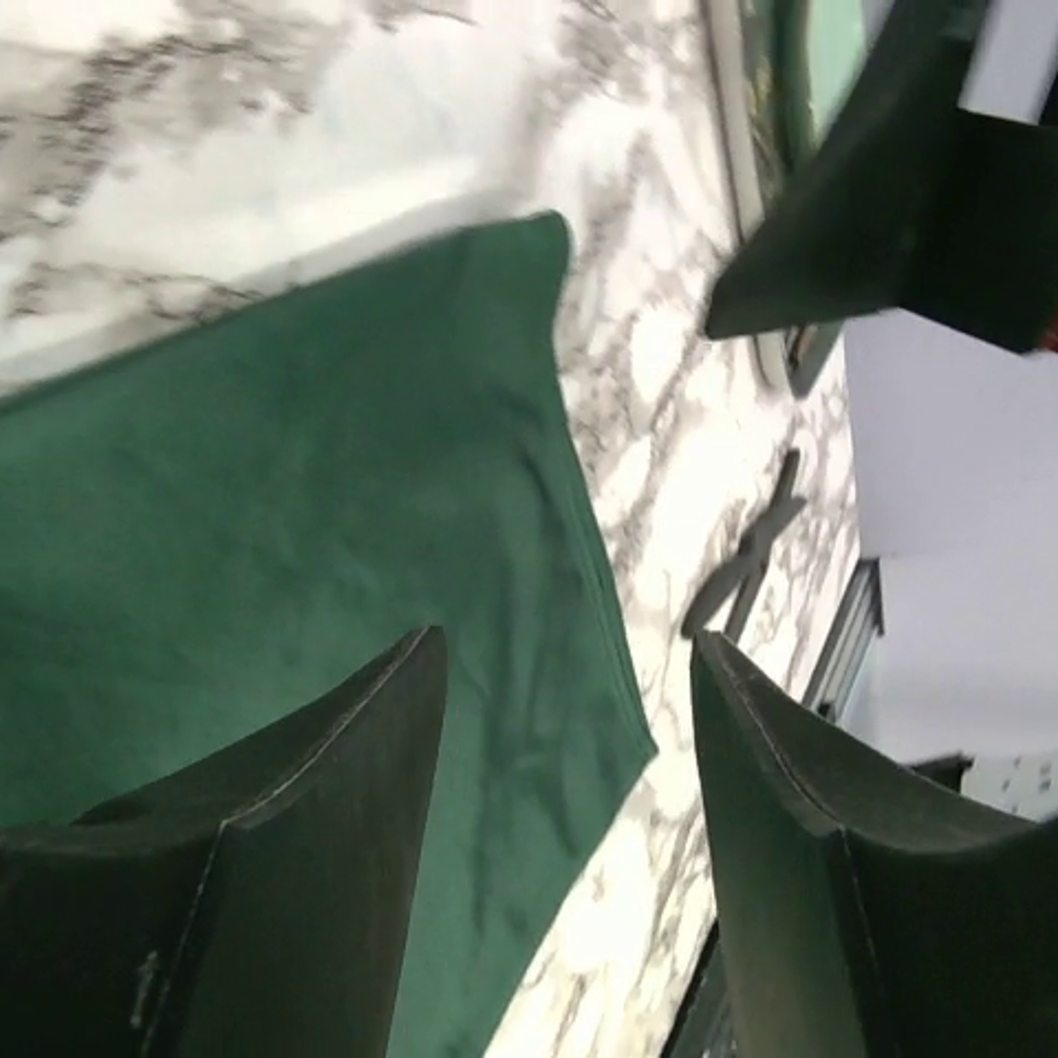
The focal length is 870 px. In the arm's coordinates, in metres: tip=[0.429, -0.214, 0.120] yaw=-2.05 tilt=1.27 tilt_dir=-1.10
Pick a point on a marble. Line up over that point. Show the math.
Marble: pixel (120, 170)
Spot straight below the gripper: (202, 627)
Error right in the picture ≈ -0.023 m
Error up in the picture ≈ 0.095 m
Picture right, in the arm's axes = (cos(yaw), sin(yaw)) = (cos(-2.05), sin(-2.05)) = (-0.461, -0.887)
Picture up, in the arm's axes = (-sin(yaw), cos(yaw)) = (0.887, -0.461)
Move = error right * picture right + error up * picture up = -0.023 * (-0.461, -0.887) + 0.095 * (0.887, -0.461) = (0.095, -0.023) m
New position = tip + move = (0.429, -0.214) + (0.095, -0.023) = (0.524, -0.237) m
Distance to move = sqrt(0.095^2 + (-0.023)^2) = 0.098 m
Already lined up (within 0.02 m)? 0.098 >= 0.02, so no
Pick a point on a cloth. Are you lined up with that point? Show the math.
Cloth: pixel (153, 549)
Spot straight below the gripper: (202, 627)
Error right in the picture ≈ -0.012 m
Error up in the picture ≈ 0.017 m
Picture right, in the arm's axes = (cos(yaw), sin(yaw)) = (cos(-2.05), sin(-2.05)) = (-0.461, -0.887)
Picture up, in the arm's axes = (-sin(yaw), cos(yaw)) = (0.887, -0.461)
Move = error right * picture right + error up * picture up = -0.012 * (-0.461, -0.887) + 0.017 * (0.887, -0.461) = (0.021, 0.003) m
New position = tip + move = (0.429, -0.214) + (0.021, 0.003) = (0.450, -0.211) m
Distance to move = sqrt(0.021^2 + 0.003^2) = 0.021 m
Lined up (within 0.02 m)? 0.021 >= 0.02, so no
